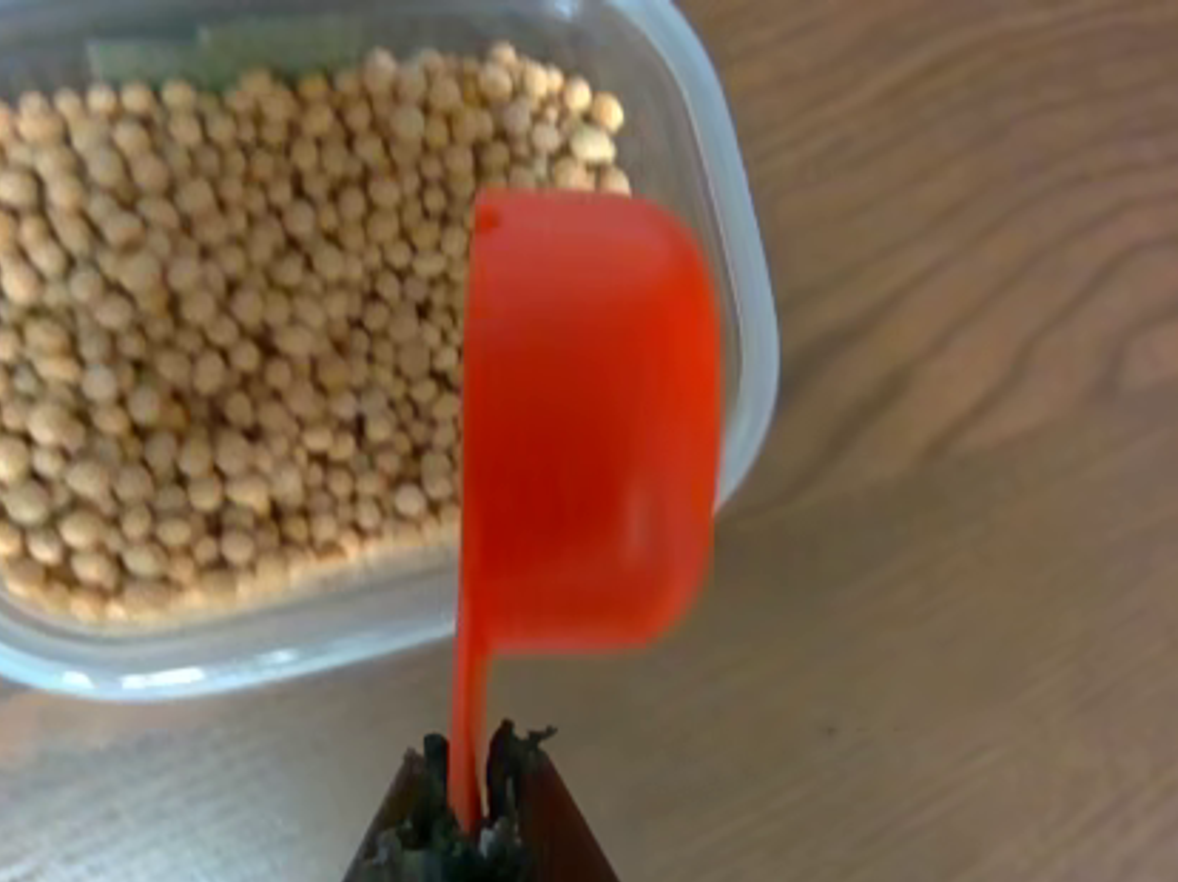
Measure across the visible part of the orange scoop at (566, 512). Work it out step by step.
Physical span ≈ 3.0 cm
Edge pixels: (463, 509), (711, 518)
Apparent span = √((711 - 463)² + (518 - 509)²) = 248 px
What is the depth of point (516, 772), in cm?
8.5
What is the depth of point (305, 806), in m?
0.222
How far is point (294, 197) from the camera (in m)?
0.180
